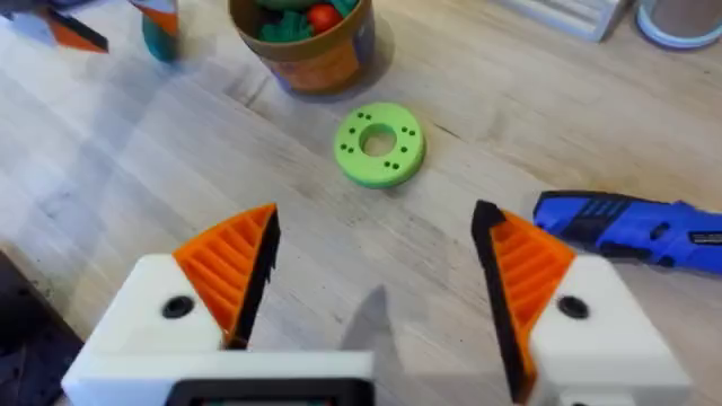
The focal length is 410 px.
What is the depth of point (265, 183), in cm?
43.1
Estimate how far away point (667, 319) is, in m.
0.33
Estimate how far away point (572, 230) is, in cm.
33.4
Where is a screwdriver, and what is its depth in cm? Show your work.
Position in the image: (632, 230)
Edges: (625, 259), (634, 197)
Apparent span = √((634 − 625)² + (259 − 197)²) = 63 px
Real span ≈ 4.9 cm
Distance = focal length × real span ÷ apparent span = 410 × 4.9 ÷ 63 = 31.9 cm
